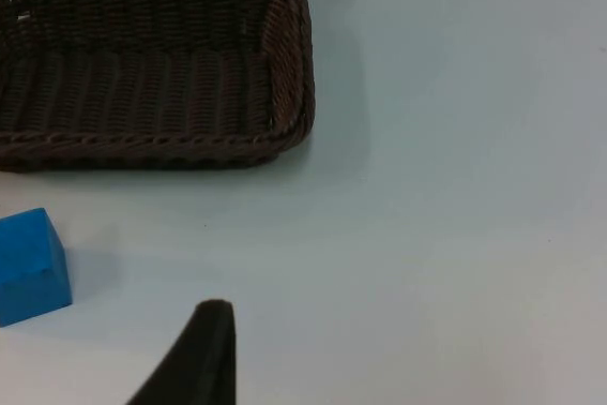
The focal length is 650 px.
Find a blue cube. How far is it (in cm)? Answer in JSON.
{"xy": [18, 264], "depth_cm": 40.6}
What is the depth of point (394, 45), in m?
0.602
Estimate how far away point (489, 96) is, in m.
0.553
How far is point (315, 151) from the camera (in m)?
0.521
